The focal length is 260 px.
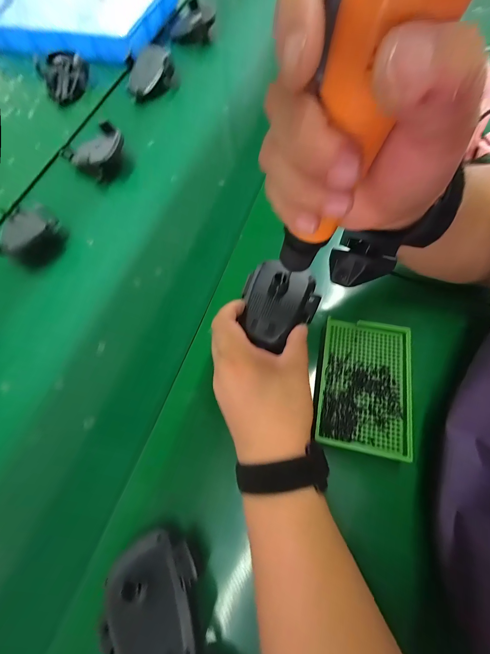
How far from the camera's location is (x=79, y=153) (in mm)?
455

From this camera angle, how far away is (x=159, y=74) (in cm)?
50.9

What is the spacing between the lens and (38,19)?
2.010 feet

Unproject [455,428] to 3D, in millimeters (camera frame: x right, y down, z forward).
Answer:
(184, 89, 226)

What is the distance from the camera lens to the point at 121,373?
1.195ft

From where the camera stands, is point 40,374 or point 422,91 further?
point 40,374

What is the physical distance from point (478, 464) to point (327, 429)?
117 mm

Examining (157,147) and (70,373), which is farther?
(157,147)

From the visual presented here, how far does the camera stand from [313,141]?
11.1 centimetres

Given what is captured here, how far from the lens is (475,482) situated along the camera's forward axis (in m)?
0.202

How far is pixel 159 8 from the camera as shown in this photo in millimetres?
586

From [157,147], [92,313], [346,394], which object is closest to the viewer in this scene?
[346,394]

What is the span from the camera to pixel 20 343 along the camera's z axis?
0.358 m

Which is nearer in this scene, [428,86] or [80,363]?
[428,86]

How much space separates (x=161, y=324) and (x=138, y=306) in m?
0.044

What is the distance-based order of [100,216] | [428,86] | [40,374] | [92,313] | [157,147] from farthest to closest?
1. [157,147]
2. [100,216]
3. [92,313]
4. [40,374]
5. [428,86]

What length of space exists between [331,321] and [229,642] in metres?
0.328

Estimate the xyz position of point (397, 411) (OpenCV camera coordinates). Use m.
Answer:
(0.158, 0.087, 0.267)

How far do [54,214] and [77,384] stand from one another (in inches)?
10.43

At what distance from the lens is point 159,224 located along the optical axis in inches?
16.75

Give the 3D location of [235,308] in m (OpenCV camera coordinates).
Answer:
(-0.009, -0.018, 0.251)

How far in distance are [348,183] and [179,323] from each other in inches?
13.32

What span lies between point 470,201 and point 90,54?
76.5 cm
